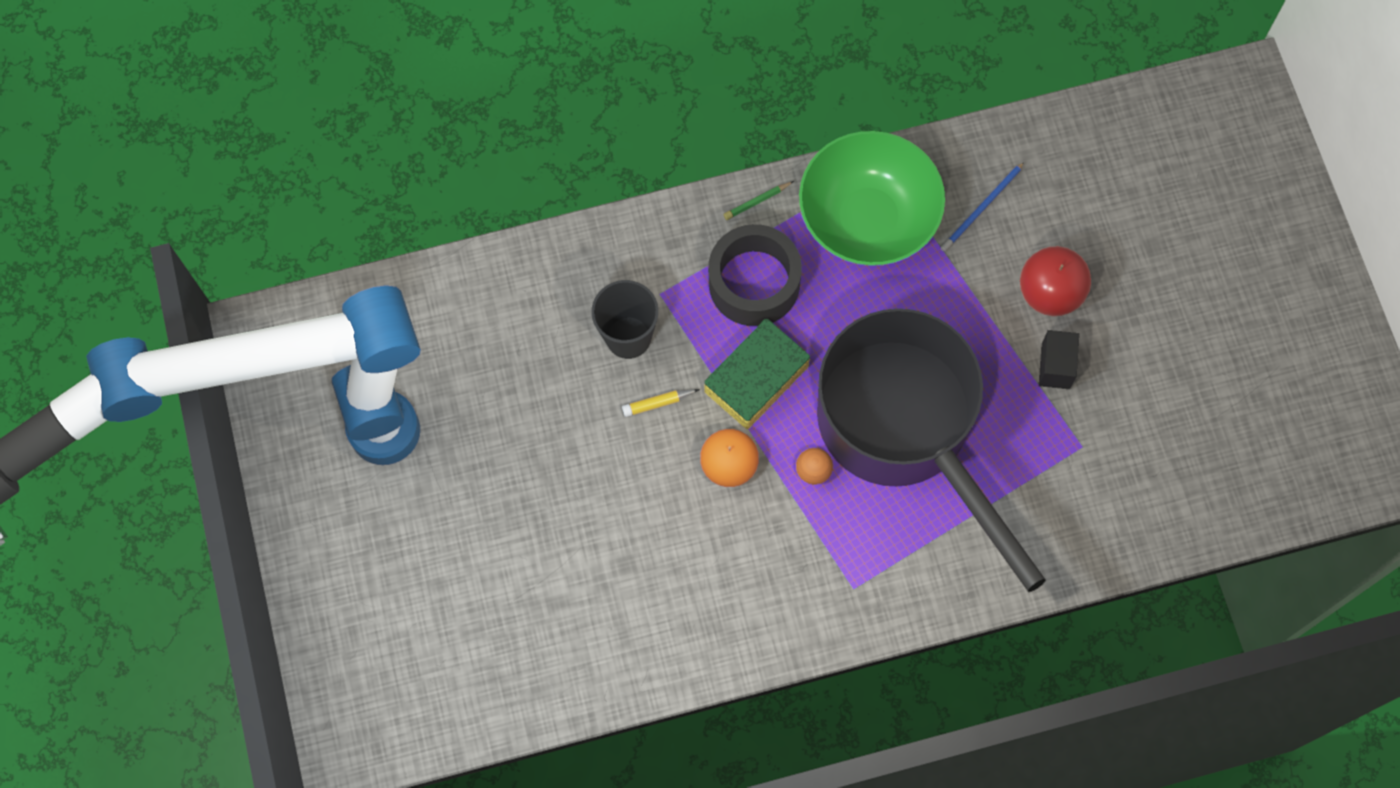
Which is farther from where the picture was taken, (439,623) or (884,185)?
(884,185)

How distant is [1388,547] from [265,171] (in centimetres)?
185.2

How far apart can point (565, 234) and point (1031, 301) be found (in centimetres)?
51.9

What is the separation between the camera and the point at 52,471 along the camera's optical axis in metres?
3.062

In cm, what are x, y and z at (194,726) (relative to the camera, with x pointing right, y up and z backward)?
(-75.5, -49.6, -293.5)

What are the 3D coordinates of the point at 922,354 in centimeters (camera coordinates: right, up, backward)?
(24.2, 4.3, -213.9)

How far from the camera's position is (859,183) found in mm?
2202

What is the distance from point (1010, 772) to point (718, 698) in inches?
12.07

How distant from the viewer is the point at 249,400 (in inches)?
84.21

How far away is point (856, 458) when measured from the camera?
2038 millimetres

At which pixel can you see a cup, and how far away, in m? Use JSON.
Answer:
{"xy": [625, 317], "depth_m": 2.158}

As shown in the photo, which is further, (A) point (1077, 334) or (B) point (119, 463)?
(B) point (119, 463)

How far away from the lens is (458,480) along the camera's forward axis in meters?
2.108

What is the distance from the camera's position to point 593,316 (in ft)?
6.812

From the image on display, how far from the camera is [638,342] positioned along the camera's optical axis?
207.8cm

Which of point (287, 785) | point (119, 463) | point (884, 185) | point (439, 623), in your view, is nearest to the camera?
point (287, 785)

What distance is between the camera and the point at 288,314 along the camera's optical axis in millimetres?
2169

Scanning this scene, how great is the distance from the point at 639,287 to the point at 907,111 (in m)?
1.265
